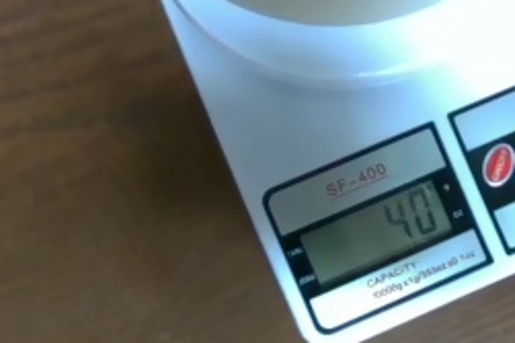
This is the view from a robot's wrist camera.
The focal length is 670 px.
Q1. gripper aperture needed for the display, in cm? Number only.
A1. 1.9

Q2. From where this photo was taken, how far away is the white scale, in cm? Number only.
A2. 24.3

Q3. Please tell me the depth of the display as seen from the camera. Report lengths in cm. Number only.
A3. 24.1

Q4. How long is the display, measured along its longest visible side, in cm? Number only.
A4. 5.1

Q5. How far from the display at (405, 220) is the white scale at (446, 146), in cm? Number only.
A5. 3.1

